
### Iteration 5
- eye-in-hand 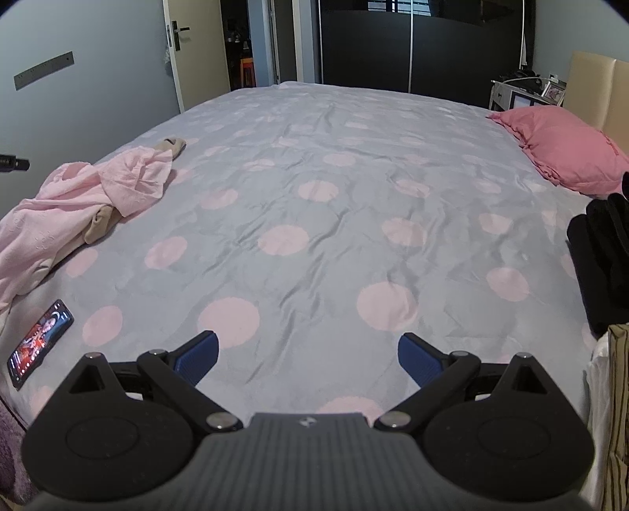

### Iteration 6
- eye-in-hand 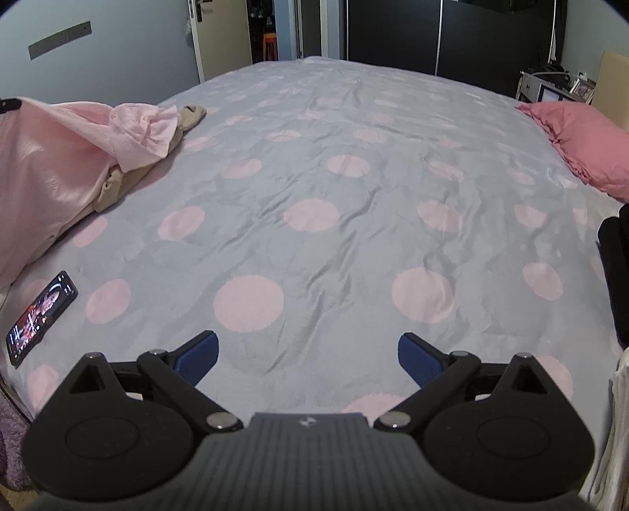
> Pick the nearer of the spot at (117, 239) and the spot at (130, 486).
The spot at (130, 486).
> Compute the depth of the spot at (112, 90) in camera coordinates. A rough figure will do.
127 cm.
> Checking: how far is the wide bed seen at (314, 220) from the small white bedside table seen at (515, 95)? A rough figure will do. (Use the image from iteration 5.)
162 cm.
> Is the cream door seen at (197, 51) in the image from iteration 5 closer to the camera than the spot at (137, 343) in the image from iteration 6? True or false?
False.
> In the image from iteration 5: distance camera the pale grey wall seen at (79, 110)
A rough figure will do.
117 cm.
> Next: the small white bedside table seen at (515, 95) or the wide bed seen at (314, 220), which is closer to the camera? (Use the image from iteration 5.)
The wide bed.
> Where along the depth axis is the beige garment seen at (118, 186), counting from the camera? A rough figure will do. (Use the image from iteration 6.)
42 cm.
